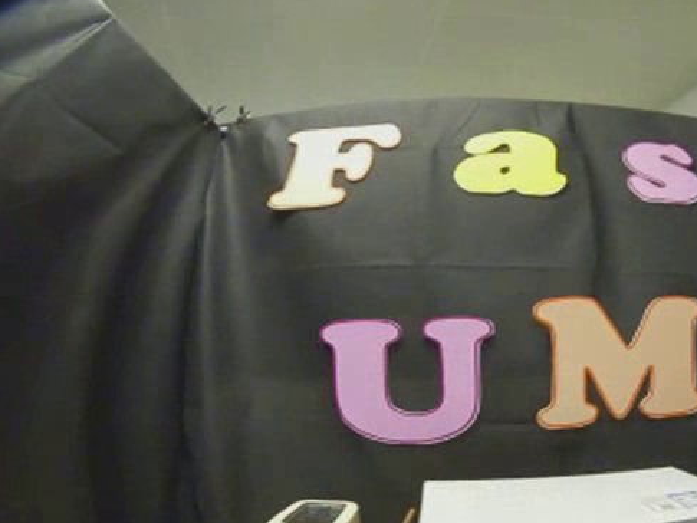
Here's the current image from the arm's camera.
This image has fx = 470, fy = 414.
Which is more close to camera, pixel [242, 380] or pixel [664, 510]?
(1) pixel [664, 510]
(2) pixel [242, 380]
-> 1
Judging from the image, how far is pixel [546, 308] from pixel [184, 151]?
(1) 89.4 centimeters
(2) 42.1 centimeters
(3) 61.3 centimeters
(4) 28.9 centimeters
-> 1
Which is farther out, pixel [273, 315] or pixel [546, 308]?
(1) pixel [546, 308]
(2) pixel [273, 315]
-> 2
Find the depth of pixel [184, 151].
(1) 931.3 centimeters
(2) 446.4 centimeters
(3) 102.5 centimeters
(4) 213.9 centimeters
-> 3
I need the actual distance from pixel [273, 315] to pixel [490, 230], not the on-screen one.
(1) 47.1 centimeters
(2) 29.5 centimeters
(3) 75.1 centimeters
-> 1
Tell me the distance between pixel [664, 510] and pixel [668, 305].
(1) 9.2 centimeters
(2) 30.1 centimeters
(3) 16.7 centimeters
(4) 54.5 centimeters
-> 4
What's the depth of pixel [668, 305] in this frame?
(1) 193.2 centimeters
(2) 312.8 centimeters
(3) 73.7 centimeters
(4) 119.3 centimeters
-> 3
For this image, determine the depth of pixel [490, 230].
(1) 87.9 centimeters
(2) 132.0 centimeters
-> 1
